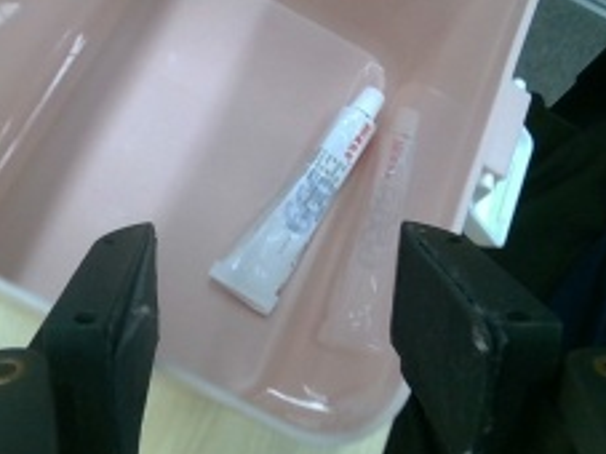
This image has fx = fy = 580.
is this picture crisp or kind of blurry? kind of blurry
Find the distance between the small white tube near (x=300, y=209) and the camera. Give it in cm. About 28 cm from the camera.
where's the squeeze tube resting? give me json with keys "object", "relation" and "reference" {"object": "squeeze tube", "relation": "in", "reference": "plastic bin"}
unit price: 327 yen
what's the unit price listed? 327 yen
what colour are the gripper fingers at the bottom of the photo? the gripper fingers are black.
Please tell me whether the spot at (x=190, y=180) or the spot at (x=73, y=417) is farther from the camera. Farther: the spot at (x=190, y=180)
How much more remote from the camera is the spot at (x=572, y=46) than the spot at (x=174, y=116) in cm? I'd say 108 cm.
